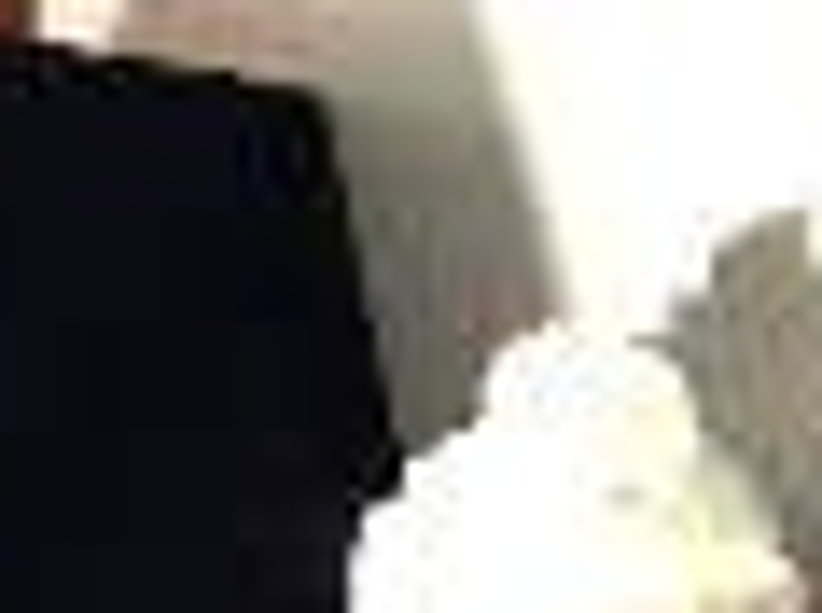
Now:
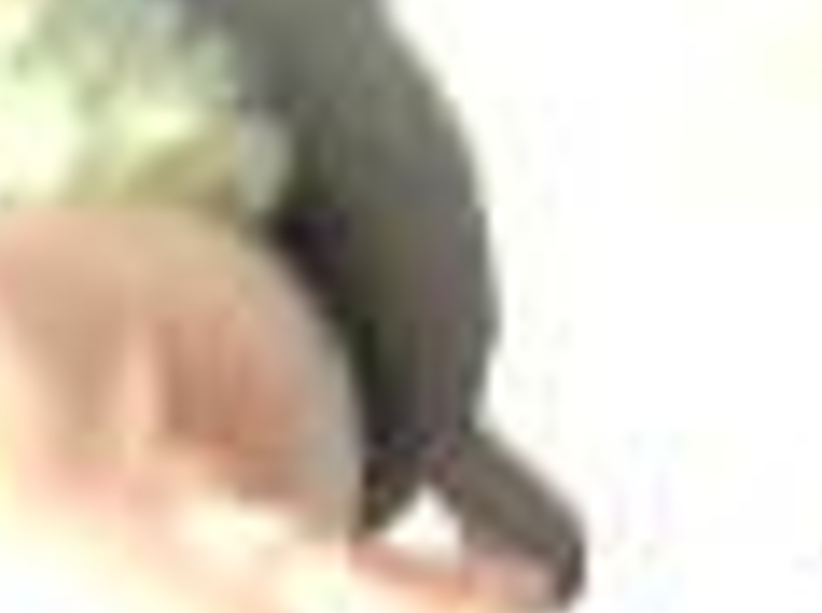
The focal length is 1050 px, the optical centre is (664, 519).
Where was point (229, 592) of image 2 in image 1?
out of view
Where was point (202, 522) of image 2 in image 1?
out of view
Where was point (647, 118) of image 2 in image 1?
out of view
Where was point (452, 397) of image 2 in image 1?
out of view
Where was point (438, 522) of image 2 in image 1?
out of view
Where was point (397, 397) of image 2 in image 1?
out of view
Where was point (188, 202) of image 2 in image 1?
out of view
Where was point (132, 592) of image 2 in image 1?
out of view
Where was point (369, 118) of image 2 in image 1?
out of view
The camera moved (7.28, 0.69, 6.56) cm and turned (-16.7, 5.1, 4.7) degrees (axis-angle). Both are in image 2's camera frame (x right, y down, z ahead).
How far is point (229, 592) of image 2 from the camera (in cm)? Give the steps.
In image 1: out of view, so can't triangulate
Depth ≈ 15.4 cm
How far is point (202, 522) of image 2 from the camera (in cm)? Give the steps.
In image 1: out of view, so can't triangulate
Depth ≈ 14.3 cm
